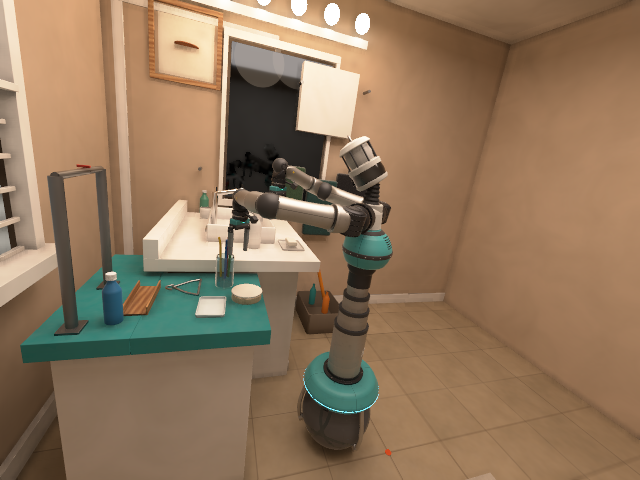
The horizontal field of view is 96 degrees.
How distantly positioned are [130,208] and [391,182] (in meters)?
2.134

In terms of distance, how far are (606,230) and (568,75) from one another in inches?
47.13

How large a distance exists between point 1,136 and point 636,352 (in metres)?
3.275

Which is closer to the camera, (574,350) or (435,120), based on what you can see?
(574,350)

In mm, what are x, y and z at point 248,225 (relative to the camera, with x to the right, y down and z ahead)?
(-304, -62, 1224)

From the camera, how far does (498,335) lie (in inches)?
102.77

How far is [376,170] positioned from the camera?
108.6cm

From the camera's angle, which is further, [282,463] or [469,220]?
[469,220]

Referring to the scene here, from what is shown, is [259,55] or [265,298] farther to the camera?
[259,55]

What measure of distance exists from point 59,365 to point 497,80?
3562 mm

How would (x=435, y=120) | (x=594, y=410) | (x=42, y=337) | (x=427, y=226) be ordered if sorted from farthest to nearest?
(x=427, y=226)
(x=435, y=120)
(x=594, y=410)
(x=42, y=337)

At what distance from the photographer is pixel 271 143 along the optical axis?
2219 millimetres

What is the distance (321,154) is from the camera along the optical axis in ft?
7.740

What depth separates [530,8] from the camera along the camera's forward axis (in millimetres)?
2049

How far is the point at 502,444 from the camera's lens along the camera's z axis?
5.141 ft

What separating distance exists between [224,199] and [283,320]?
1069 mm

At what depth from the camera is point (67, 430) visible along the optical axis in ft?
3.078

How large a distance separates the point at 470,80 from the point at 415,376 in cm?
255.7

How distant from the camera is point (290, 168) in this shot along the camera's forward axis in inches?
50.64

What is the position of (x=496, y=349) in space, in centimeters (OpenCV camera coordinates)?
(151.1, 93.7, 246.2)

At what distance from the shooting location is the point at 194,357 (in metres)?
0.996

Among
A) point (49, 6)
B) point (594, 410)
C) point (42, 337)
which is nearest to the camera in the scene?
point (42, 337)

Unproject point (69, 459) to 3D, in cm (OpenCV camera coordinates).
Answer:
(-84.5, 74.0, 96.9)
